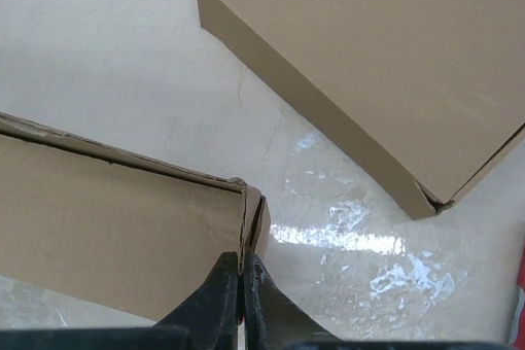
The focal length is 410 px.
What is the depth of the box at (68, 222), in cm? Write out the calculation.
Physical size ≈ 7.2 cm
Edges: (49, 288), (92, 142)
Apparent size = √((92 - 49)² + (288 - 142)²) = 152 px
Distance = focal length · physical size / apparent size = 410 · 7.2 / 152 = 19.4 cm
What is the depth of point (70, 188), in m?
0.187
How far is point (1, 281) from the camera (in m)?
0.363
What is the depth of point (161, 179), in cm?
18.1
